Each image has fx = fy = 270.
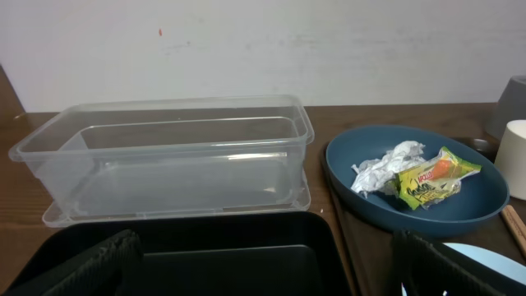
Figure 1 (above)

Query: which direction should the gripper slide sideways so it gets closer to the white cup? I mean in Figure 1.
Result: right
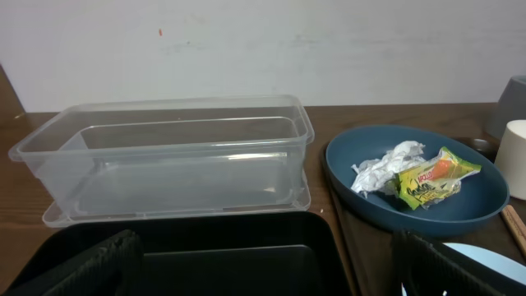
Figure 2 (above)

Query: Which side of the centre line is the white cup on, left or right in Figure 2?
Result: right
